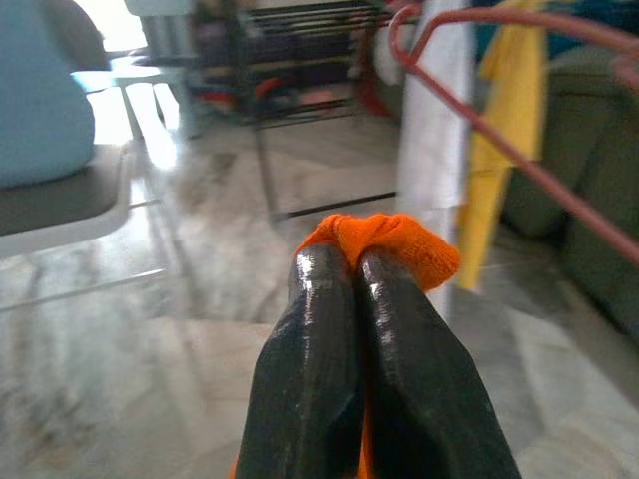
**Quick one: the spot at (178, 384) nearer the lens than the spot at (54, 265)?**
yes

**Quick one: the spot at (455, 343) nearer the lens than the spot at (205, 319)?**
yes

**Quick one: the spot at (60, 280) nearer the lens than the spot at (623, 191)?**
no

